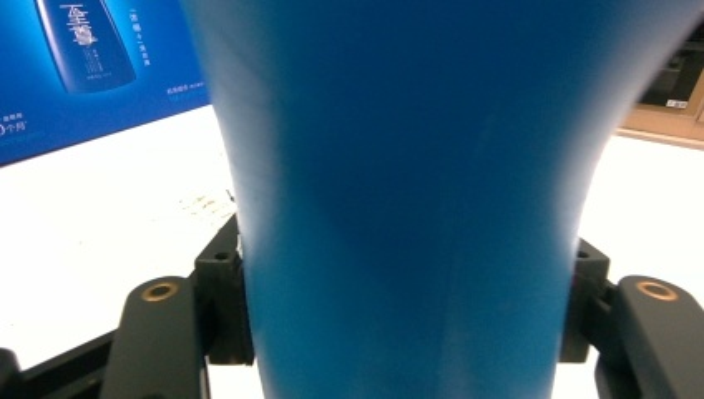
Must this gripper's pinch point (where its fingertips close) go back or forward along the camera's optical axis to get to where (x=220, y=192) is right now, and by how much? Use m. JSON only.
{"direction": "forward", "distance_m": 0.162}

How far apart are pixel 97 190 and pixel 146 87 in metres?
0.168

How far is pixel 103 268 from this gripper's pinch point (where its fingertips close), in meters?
0.180

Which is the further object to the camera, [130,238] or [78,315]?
[130,238]

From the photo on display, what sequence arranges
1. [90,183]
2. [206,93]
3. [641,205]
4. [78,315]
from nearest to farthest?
[78,315] < [641,205] < [90,183] < [206,93]

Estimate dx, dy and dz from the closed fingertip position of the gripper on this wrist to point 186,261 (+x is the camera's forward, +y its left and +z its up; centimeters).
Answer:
(9.3, 10.3, -3.0)

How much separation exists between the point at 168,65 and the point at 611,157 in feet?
1.505

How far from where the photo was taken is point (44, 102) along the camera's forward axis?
1.105ft

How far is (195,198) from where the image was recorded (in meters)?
0.268

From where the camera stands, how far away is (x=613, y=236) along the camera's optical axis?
0.211 meters

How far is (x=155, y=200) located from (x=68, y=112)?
0.181 m

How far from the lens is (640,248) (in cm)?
20.2

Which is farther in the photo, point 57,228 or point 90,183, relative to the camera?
point 90,183

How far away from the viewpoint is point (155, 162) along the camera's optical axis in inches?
12.84

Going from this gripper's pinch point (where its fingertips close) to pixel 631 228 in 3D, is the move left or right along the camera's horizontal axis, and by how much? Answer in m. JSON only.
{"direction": "right", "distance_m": 0.161}

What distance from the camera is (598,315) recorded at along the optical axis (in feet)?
0.236

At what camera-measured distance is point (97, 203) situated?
0.877 ft

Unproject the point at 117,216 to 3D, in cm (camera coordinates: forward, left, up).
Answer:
(25.0, 16.4, -1.3)

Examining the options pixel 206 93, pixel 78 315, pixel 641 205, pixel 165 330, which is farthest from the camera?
pixel 206 93

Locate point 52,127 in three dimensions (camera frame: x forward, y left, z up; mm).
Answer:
(347, 291, 69)

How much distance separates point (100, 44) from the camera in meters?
0.355

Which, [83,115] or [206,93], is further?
[206,93]

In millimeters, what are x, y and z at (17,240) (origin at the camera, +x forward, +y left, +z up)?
(231, 216, -27)

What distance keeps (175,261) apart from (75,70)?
0.271 metres

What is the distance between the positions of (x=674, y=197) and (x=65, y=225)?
0.417 meters

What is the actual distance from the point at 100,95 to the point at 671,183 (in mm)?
512

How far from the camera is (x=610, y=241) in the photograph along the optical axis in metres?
0.207
